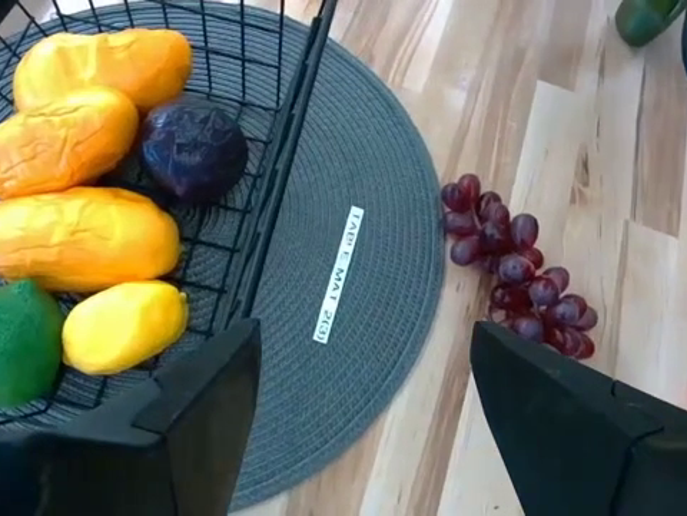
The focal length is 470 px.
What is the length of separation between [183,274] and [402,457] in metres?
0.179

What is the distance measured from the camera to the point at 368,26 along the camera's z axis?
392 millimetres

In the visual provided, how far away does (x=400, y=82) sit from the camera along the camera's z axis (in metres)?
0.376

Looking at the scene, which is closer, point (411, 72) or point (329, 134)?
point (329, 134)

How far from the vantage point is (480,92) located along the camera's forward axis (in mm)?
382

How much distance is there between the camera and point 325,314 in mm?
302

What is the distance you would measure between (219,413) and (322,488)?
22.2 centimetres

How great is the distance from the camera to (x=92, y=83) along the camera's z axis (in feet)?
0.909

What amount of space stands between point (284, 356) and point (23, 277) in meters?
0.153

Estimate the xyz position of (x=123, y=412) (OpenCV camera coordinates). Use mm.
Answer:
(-30, 21, 62)

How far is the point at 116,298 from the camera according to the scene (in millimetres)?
244

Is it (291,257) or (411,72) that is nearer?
(291,257)

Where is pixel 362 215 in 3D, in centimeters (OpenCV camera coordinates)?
(1.3, -3.0, 32.9)

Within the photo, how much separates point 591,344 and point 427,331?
10.1 cm

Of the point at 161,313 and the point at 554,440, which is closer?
the point at 554,440

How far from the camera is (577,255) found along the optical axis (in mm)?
340

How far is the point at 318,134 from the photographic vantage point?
34.6cm

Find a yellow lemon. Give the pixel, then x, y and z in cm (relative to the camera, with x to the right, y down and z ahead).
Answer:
(125,324), at (-11.5, 3.5, 24.2)
